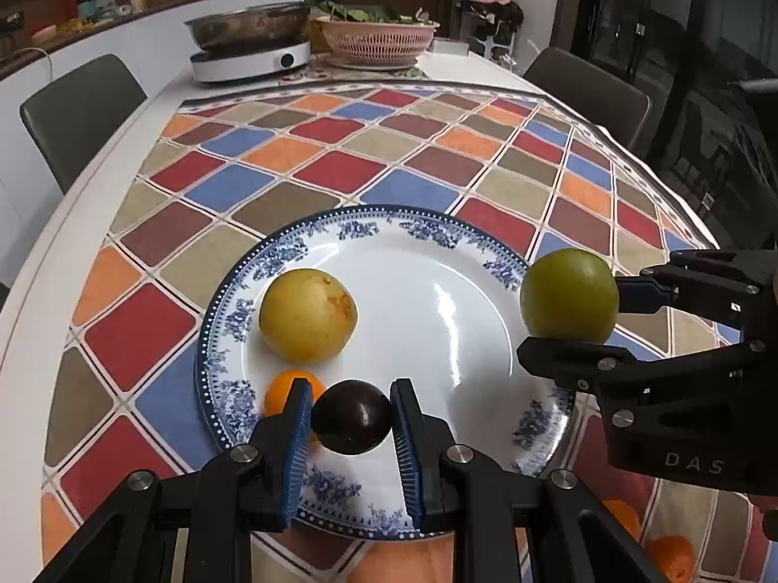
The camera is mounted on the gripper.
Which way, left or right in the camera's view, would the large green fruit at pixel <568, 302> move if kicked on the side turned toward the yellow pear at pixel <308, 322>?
right

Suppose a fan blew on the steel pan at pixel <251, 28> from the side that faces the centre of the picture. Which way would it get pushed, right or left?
left

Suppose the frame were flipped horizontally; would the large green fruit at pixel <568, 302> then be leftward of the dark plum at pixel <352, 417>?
yes

